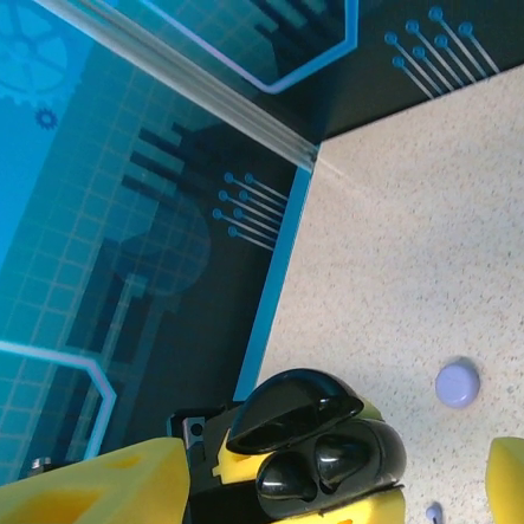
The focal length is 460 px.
Estimate the camera's range to the point located at x=297, y=408. Tell me briefly.
Close to 5.3 in.
does the gripper's pointing line pass within 2 in of the point located at x=297, y=408
Yes or no?
Yes
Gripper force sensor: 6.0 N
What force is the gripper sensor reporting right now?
The gripper force sensor is reporting 6.0 N.
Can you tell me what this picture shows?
A close-up view of a pale speckled surface beside blue and black printed panels, with a glossy black and yellow object at the bottom, yellow gripper parts at the edges and a small round lavender item on the surface.
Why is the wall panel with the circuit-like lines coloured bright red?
The panel isn't red; it is blue and black with light blue lines.
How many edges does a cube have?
A cube has 12 edges.
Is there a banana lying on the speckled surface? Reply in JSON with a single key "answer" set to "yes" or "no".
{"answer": "no"}
